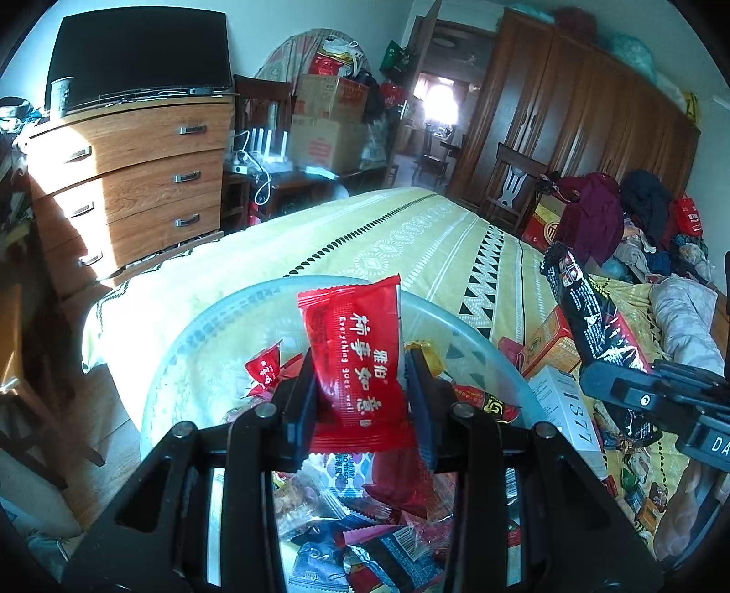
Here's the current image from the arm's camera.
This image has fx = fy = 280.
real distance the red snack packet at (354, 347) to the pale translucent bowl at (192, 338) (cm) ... 15.0
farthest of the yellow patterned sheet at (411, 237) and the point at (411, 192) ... point at (411, 192)
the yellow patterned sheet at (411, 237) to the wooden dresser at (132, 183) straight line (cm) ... 90.2
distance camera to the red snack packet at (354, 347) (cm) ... 10.4
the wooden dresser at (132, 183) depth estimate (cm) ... 62.9
